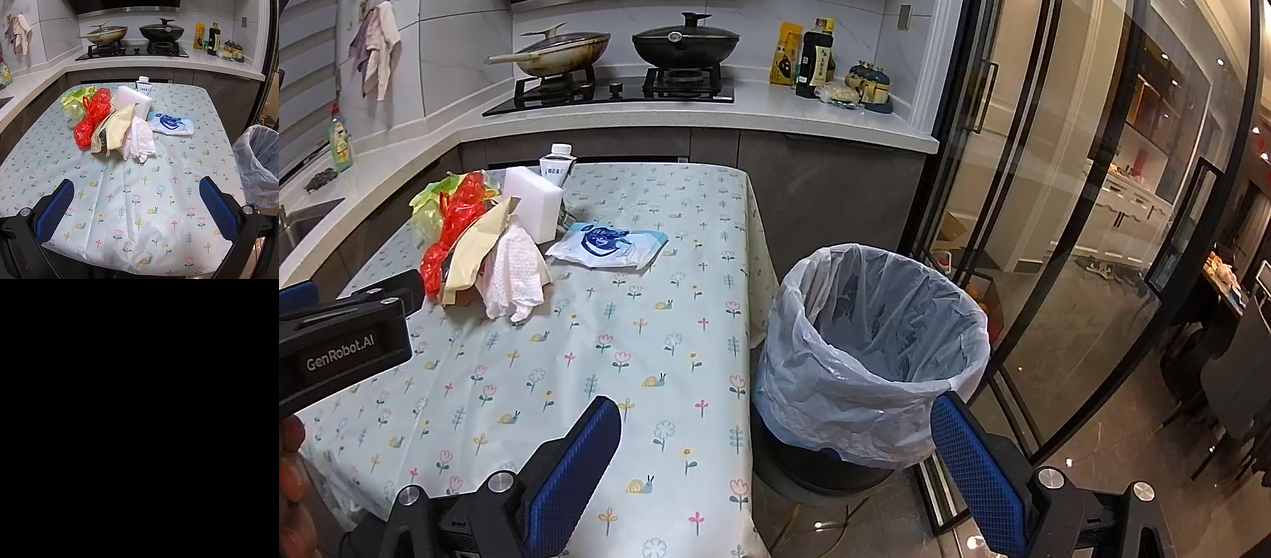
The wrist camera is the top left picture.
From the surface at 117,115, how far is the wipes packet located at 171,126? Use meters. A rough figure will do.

Somewhere around 0.16 m.

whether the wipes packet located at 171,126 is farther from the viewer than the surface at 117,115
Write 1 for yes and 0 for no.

1

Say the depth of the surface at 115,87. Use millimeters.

The camera is 674 mm from the surface at 115,87.

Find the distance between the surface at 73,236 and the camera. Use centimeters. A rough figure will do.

It's roughly 23 cm from the lens.

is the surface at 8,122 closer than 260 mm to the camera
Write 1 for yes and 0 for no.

0

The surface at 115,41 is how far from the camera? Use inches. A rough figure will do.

37 in or so.

